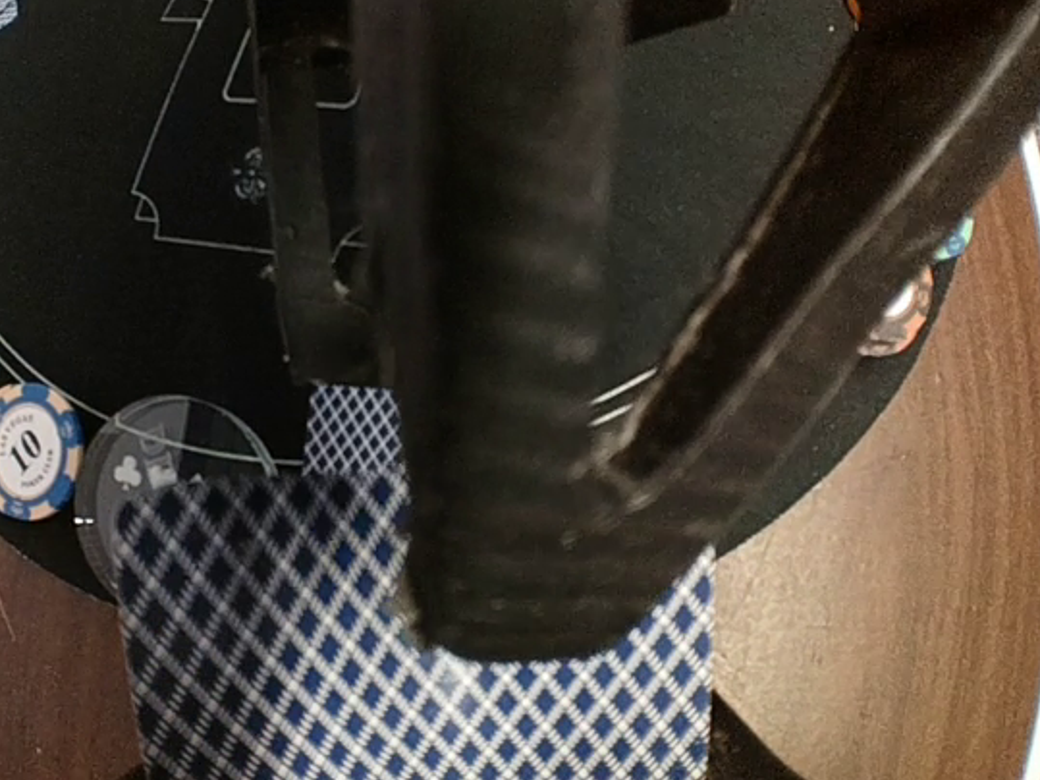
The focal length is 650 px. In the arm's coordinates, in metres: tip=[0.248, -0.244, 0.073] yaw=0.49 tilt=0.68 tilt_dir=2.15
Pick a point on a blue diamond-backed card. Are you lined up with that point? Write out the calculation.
Blue diamond-backed card: at (274, 667)
Spot straight below the gripper: (481, 617)
Offset right in the image ≈ -0.015 m
Offset up in the image ≈ 0.012 m, after correcting for the viewing angle (in raw pixels, the point is below the landing spot)
Image right, in the arm's axes = (cos(yaw), sin(yaw)) = (cos(0.49), sin(0.49)) = (0.882, 0.471)
Image up, in the arm's axes = (-sin(yaw), cos(yaw)) = (-0.471, 0.882)
Move = offset right * image right + offset up * image up = -0.015 * (0.882, 0.471) + 0.012 * (-0.471, 0.882) = (-0.019, 0.004) m
Target = tip + move = (0.248, -0.244) + (-0.019, 0.004) = (0.229, -0.240) m
Distance to move = sqrt((-0.019)^2 + 0.004^2) = 0.019 m
Lined up (within 0.02 m)? 0.019 < 0.02, so yes
